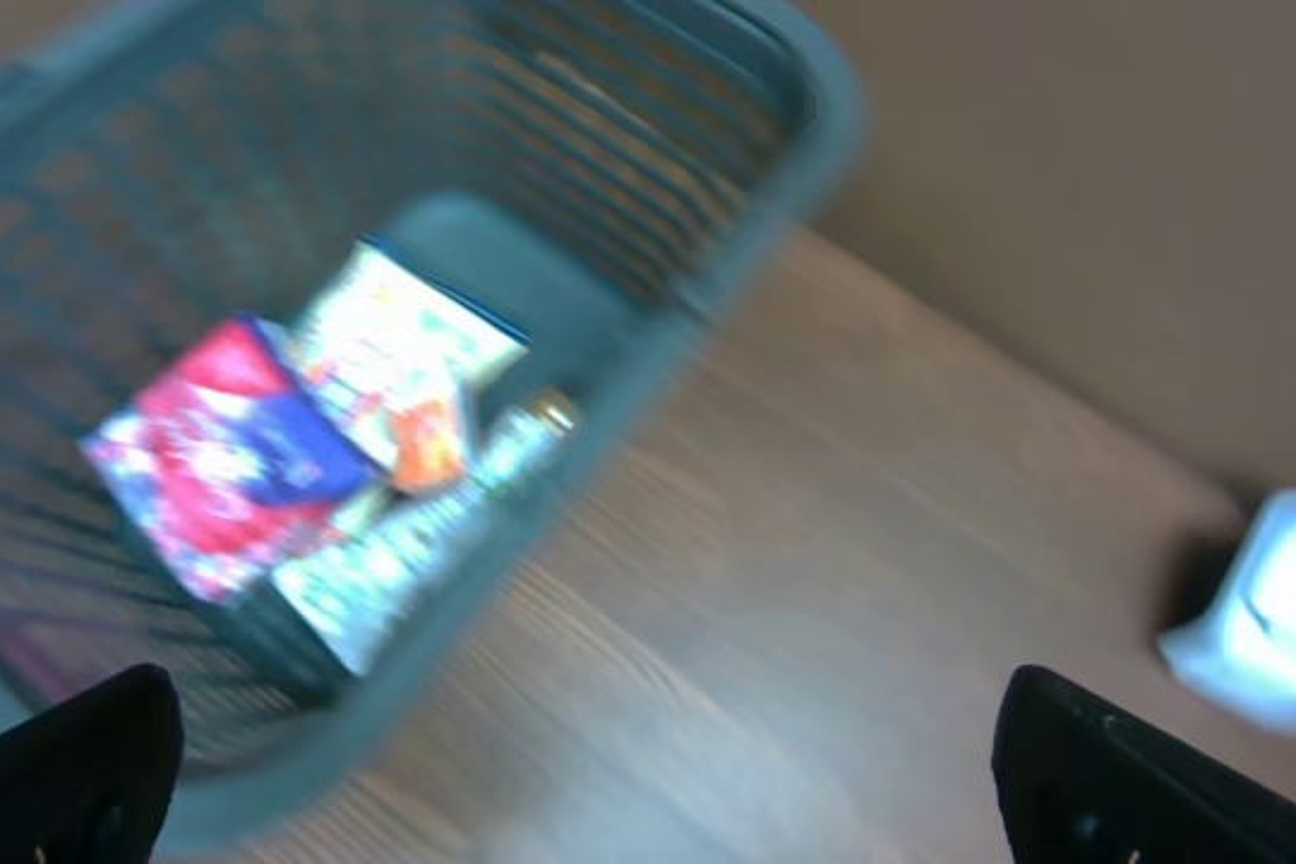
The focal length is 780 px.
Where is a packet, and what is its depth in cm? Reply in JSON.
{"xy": [231, 469], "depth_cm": 44.4}
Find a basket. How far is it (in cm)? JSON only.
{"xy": [584, 147], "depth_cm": 50.8}
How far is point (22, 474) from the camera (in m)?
0.41
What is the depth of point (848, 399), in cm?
61.9
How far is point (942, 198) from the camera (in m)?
0.58
